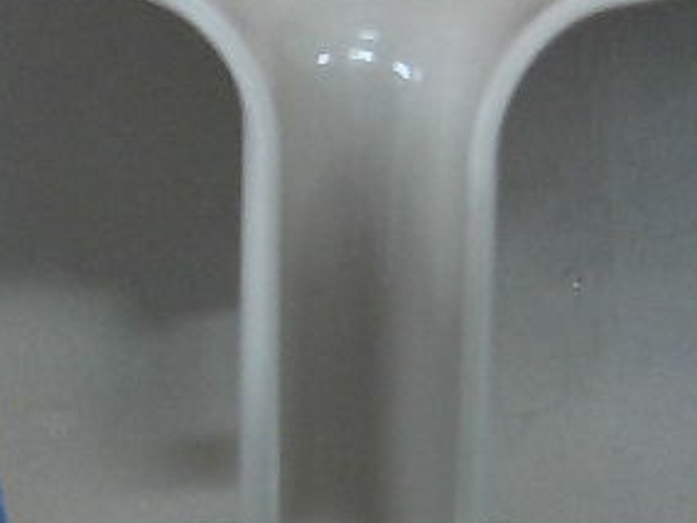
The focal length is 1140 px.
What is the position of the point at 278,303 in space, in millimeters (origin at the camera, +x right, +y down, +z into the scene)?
(-9, 6, 152)

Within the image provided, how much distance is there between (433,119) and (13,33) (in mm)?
91

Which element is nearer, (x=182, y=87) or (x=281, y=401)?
(x=281, y=401)

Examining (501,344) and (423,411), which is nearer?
(423,411)

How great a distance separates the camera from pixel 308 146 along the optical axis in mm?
156

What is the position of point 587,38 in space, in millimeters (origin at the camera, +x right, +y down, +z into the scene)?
(44, -41, 220)

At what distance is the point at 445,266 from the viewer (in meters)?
0.15

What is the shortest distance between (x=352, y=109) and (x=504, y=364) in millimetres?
90

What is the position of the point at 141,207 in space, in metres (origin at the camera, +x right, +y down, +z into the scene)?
(-0.040, -0.010, 0.216)

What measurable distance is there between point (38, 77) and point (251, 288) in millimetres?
82

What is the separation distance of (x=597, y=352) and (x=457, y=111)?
3.68 inches

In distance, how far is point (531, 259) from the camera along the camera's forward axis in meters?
0.23

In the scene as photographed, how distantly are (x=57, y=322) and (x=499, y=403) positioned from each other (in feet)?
0.30

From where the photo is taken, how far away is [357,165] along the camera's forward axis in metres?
0.16

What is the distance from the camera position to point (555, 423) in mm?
234

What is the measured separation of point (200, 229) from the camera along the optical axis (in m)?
0.22

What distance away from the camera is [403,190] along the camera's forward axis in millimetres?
157

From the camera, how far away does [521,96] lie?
22.0 centimetres

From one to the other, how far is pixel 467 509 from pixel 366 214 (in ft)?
0.14

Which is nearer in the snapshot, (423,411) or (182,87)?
(423,411)

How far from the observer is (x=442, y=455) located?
0.15 meters
